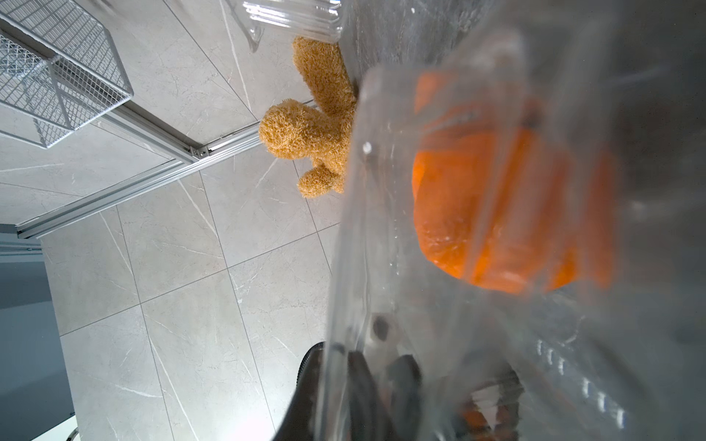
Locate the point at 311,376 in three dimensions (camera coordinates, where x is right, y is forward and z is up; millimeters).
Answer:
(-9, 78, -46)

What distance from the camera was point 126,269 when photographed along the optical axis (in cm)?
65.4

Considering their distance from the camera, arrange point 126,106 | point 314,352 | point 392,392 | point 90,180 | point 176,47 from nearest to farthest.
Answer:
point 392,392, point 314,352, point 176,47, point 126,106, point 90,180

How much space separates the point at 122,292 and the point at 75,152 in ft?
1.129

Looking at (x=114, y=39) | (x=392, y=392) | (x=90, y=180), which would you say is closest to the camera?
(x=392, y=392)

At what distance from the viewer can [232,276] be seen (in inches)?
24.87

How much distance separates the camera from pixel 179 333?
628mm

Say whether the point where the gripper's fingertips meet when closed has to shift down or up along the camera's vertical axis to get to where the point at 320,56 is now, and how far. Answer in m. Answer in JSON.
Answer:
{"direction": "up", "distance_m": 0.272}

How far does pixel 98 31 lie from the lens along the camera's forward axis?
11.64 inches

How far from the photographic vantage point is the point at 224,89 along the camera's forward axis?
0.489 metres

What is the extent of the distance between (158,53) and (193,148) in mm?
273

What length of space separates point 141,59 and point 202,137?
0.237m

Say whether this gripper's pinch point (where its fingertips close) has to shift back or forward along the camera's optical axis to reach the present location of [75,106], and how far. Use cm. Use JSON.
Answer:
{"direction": "forward", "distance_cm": 20.7}

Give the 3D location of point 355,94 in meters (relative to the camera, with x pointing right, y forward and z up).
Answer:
(0.025, 0.406, 0.194)

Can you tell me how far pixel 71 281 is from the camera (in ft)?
2.179

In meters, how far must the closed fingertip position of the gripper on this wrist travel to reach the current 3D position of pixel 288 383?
0.607

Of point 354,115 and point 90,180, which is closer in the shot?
point 354,115

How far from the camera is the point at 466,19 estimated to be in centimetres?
12.1

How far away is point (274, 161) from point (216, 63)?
9.90 inches

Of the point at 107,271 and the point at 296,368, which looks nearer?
the point at 296,368

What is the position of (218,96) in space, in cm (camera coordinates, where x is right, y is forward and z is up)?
(-24.7, 50.2, 23.7)

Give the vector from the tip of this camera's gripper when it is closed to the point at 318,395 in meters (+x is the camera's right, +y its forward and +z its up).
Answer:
(-0.007, -0.025, 0.004)

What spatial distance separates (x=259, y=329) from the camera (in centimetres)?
61.4

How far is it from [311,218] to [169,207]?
384mm

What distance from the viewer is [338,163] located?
0.424 metres

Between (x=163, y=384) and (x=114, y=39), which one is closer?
(x=114, y=39)

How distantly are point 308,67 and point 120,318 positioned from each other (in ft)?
2.442
